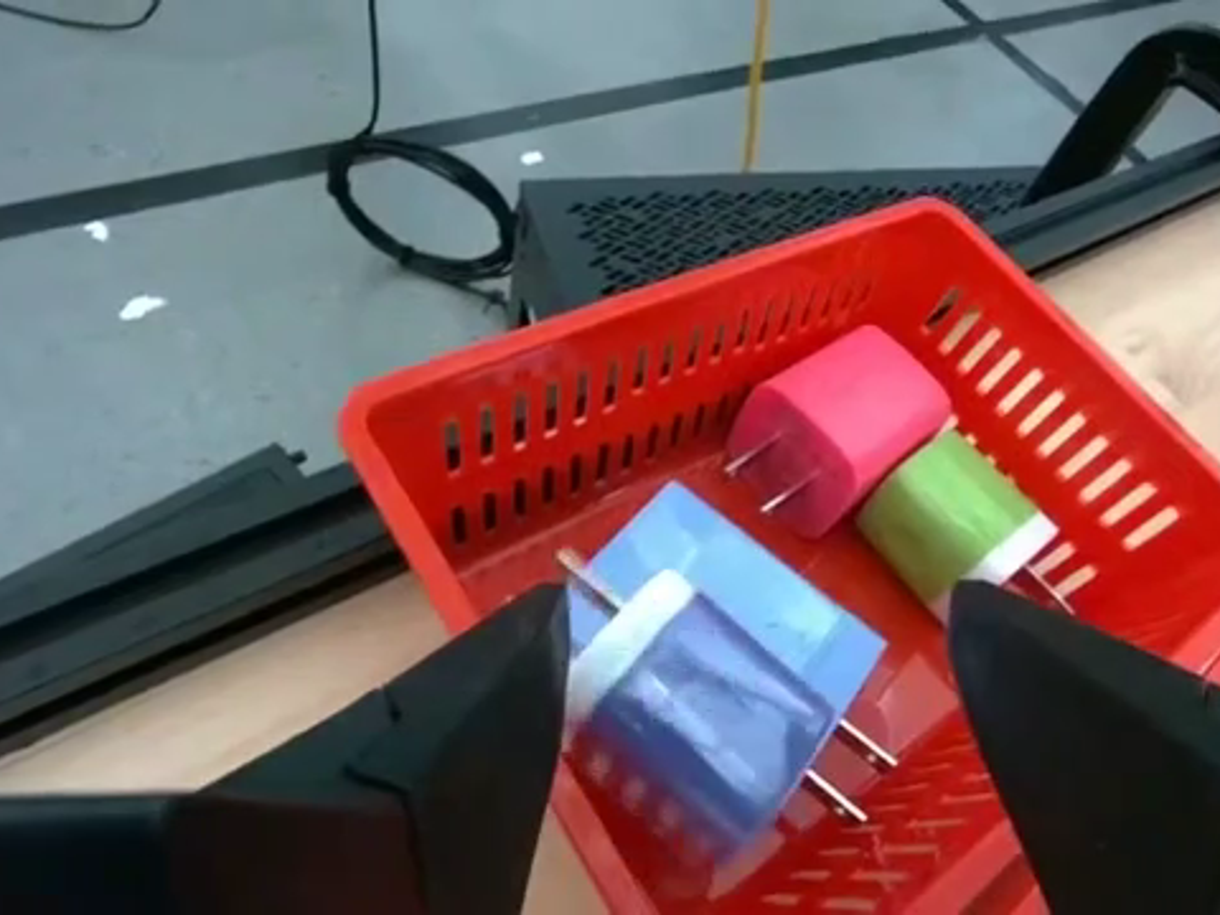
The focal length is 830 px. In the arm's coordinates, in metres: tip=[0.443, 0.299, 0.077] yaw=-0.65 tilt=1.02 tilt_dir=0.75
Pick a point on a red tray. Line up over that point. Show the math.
Red tray: pixel (471, 418)
Going straight down, the gripper lands at: (692, 695)
Offset right in the picture ~ -0.042 m
Offset up in the picture ~ 0.044 m
Picture right, in the arm's axes = (cos(yaw), sin(yaw)) = (cos(-0.65), sin(-0.65)) = (0.796, -0.605)
Picture up, in the arm's axes = (-sin(yaw), cos(yaw)) = (0.605, 0.796)
Move = offset right * picture right + offset up * picture up = -0.042 * (0.796, -0.605) + 0.044 * (0.605, 0.796) = (-0.007, 0.060) m
Target = tip + move = (0.443, 0.299) + (-0.007, 0.060) = (0.436, 0.359) m
Length of the move = sqrt((-0.007)**2 + 0.060**2) = 0.060 m
Lined up already (within 0.02 m)? 0.060 >= 0.02, so no
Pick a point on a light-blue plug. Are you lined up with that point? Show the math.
Light-blue plug: pixel (756, 580)
Going straight down, the gripper lands at: (692, 695)
Offset right in the picture ~ 0.016 m
Offset up in the picture ~ 0.029 m
Picture right, in the arm's axes = (cos(yaw), sin(yaw)) = (cos(-0.65), sin(-0.65)) = (0.796, -0.605)
Picture up, in the arm's axes = (-sin(yaw), cos(yaw)) = (0.605, 0.796)
Move = offset right * picture right + offset up * picture up = 0.016 * (0.796, -0.605) + 0.029 * (0.605, 0.796) = (0.030, 0.013) m
Target = tip + move = (0.443, 0.299) + (0.030, 0.013) = (0.473, 0.312) m
Length of the move = sqrt(0.030**2 + 0.013**2) = 0.033 m
Lined up (within 0.02 m)? 0.033 >= 0.02, so no
